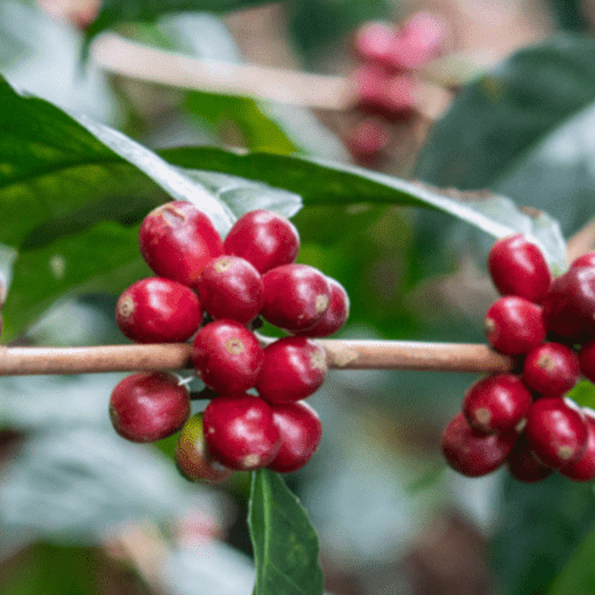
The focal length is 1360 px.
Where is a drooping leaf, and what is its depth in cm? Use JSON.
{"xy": [375, 192], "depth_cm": 24.1}
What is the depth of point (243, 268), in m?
0.206
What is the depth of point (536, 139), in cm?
34.0
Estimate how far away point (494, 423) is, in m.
0.224
